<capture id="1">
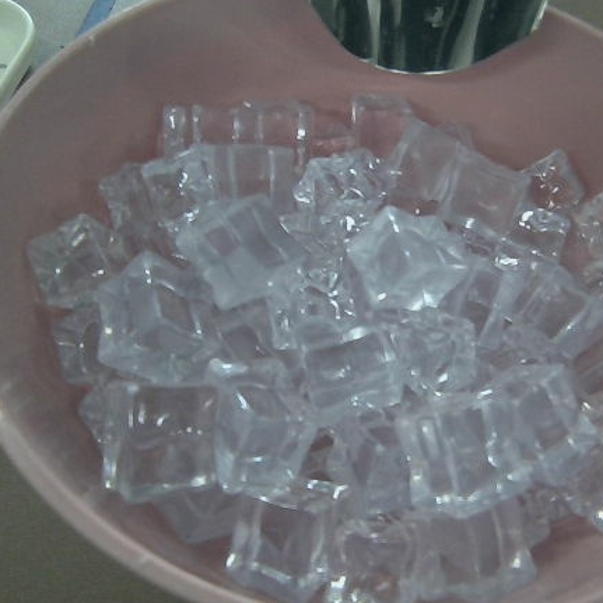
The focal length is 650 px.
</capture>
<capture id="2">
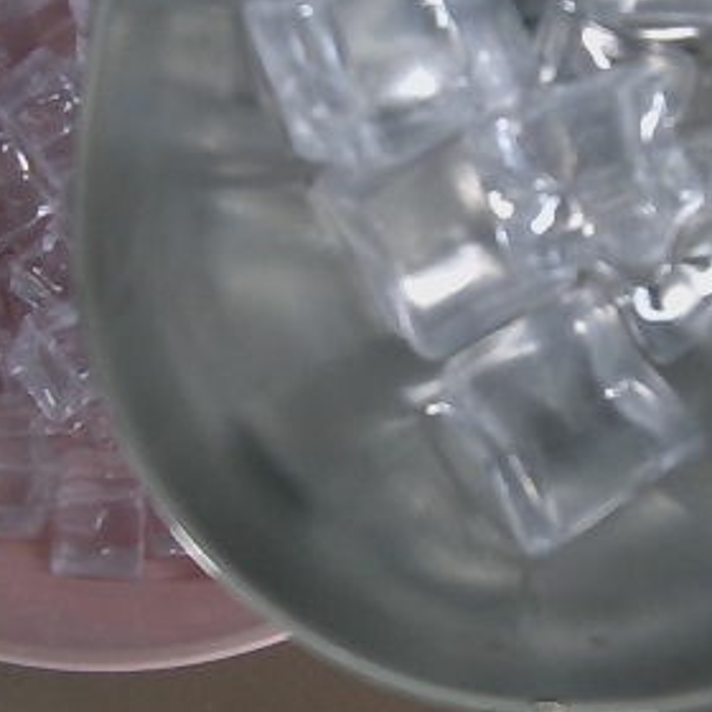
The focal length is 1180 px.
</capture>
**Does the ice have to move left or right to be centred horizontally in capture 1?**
right

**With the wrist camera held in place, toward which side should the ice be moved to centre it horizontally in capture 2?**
left

